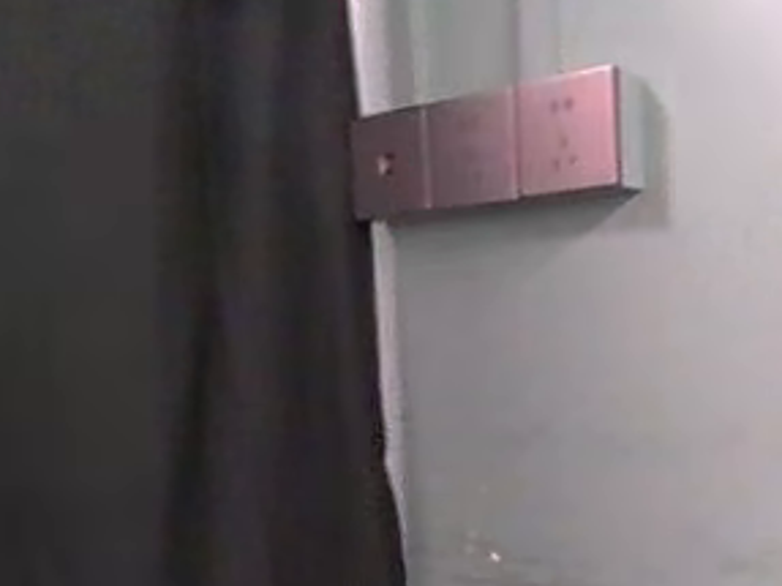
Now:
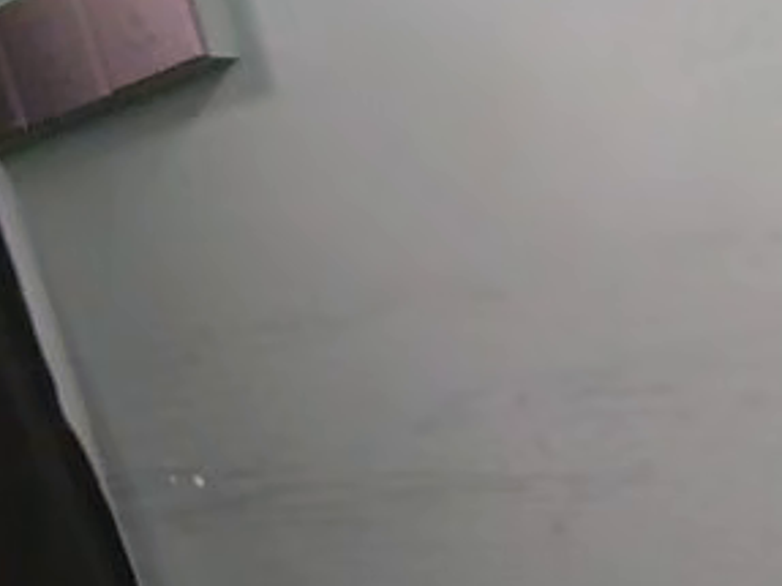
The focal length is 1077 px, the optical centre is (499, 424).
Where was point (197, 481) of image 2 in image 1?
[493, 556]
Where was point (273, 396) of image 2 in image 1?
[589, 500]
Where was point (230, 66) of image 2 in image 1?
[634, 196]
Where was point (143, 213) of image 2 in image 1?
[510, 306]
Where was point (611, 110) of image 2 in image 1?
out of view
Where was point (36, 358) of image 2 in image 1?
[376, 410]
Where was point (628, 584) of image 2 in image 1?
out of view
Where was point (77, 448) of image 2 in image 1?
[390, 499]
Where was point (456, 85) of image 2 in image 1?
out of view
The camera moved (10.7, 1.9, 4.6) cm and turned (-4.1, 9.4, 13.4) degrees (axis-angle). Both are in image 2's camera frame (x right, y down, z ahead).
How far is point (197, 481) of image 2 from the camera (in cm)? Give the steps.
Match in image 1: (493, 556)
Lens distortion: small
Without the rotation = (493, 556) rotated by (4.1, -9.4, -13.4) degrees = (339, 498)
Parallax in x = 339 - 197 = 142 px
Pixels from centre = 339 - 499 = -160 px
Depth = (focal length * move right - pixels from centre * move ahead) / parallax = (1077 * 10.7 - (-160) * 4.6) / 142 = (11523.9 - (-736)) / 142 = 12259.9 / 142 = 86.3 cm
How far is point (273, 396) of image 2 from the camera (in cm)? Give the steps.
Match in image 1: (589, 500)
Lens distortion: small
Without the rotation = (589, 500) rotated by (4.1, -9.4, -13.4) degrees = (420, 421)
Parallax in x = 420 - 273 = 147 px
Pixels from centre = 420 - 499 = -79 px
Depth = (focal length * move right - pixels from centre * move ahead) / parallax = (1077 * 10.7 - (-79) * 4.6) / 147 = (11523.9 - (-363.4)) / 147 = 11887.3 / 147 = 80.9 cm
